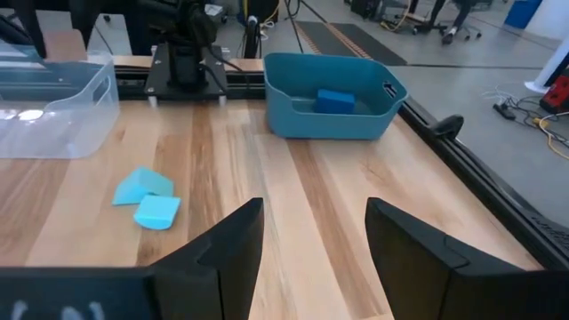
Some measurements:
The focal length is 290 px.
left or right of the jaws: the dark blue block
Reply in plain English.

In the photo, the dark blue block is found to the right of the gripper.

Advance the TCP 20 cm along its approach direction: would it remain short of the dark blue block?

Yes.

